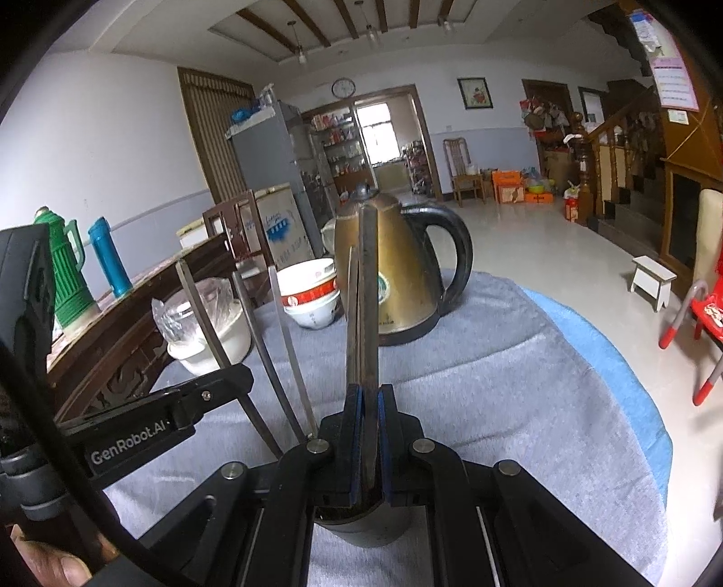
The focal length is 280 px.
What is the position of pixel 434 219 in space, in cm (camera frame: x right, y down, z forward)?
(9.4, -13.5, 35.5)

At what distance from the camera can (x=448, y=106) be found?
3226 millimetres

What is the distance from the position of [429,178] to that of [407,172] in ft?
1.325

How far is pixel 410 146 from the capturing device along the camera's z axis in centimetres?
392.0

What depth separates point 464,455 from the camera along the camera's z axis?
0.239 metres

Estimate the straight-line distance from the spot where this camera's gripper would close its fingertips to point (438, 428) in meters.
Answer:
0.187

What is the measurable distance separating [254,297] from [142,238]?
1.024 m

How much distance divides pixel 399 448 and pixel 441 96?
15.604 feet

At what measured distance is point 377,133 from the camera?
3.878 m

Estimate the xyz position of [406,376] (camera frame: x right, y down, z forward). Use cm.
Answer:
(5.3, 7.7, 35.8)

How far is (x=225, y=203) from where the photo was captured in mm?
1390

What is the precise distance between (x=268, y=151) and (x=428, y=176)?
283.8 cm

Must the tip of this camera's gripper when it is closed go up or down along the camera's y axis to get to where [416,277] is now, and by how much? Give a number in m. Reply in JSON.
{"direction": "up", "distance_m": 0.093}

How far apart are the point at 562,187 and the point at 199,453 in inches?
192.06

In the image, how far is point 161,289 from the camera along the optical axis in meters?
0.575

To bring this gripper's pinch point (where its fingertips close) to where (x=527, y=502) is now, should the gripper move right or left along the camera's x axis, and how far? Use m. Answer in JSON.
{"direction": "right", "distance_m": 0.040}

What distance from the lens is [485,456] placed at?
9.07 inches

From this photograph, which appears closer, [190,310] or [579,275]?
[190,310]

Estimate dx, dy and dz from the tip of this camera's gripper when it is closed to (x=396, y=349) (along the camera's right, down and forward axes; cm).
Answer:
(4.4, 1.0, 28.2)

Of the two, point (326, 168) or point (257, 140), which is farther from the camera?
point (326, 168)

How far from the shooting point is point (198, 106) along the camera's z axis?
1.726 metres

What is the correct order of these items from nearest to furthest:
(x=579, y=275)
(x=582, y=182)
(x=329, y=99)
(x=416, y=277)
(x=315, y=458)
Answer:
(x=315, y=458) → (x=416, y=277) → (x=579, y=275) → (x=582, y=182) → (x=329, y=99)

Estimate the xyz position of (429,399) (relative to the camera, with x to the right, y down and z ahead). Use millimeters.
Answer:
(75, 97, 316)

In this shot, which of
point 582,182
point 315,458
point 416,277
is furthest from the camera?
point 582,182

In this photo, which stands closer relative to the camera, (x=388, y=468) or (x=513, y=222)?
(x=388, y=468)

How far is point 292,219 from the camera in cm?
230.0

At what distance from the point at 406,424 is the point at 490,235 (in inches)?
106.02
